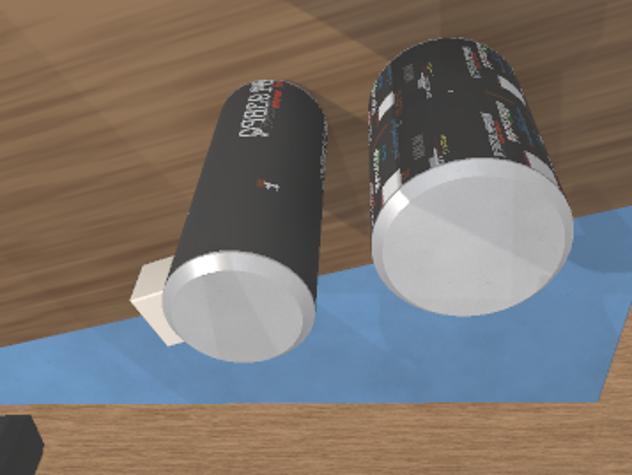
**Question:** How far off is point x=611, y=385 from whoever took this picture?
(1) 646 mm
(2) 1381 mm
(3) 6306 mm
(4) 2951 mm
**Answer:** (2) 1381 mm

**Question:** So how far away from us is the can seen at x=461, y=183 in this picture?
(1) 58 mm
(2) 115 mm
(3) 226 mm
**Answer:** (3) 226 mm

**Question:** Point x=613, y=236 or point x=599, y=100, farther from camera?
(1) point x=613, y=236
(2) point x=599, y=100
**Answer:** (1) point x=613, y=236

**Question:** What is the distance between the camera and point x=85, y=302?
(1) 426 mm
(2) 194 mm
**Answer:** (1) 426 mm

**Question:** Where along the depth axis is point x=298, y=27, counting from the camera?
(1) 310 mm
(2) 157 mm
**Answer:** (1) 310 mm

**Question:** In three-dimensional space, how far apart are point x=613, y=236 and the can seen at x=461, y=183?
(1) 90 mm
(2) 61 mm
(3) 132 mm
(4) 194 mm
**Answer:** (4) 194 mm

